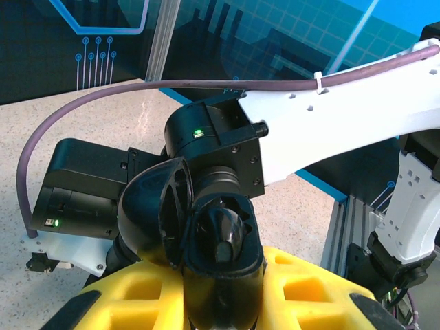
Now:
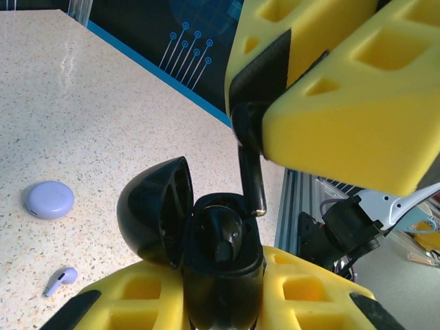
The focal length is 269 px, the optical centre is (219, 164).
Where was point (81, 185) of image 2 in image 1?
hidden
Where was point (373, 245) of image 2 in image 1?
[418, 273]
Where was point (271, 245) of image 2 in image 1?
hidden
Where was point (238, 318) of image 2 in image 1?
on the gripper
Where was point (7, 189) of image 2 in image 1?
hidden
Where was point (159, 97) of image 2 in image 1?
hidden
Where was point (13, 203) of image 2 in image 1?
hidden
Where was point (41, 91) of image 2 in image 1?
[124, 141]
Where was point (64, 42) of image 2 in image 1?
[142, 103]
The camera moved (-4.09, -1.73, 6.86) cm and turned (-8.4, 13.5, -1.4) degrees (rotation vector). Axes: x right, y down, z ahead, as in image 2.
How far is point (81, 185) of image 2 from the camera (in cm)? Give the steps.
In image 1: hidden, so can't triangulate
Depth ≈ 36.6 cm
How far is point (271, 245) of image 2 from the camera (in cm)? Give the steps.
In image 1: hidden, so can't triangulate
Depth ≈ 48.1 cm
